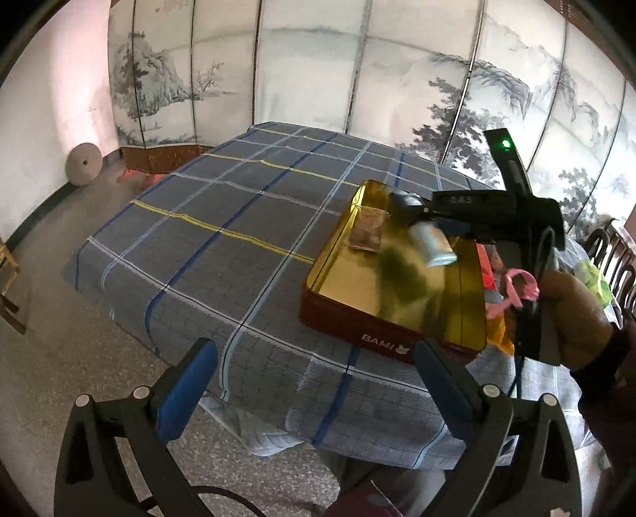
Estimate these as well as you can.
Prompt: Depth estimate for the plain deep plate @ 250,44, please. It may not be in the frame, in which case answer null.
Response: null

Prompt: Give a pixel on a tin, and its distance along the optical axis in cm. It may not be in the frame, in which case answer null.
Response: 358,286, 26.3cm

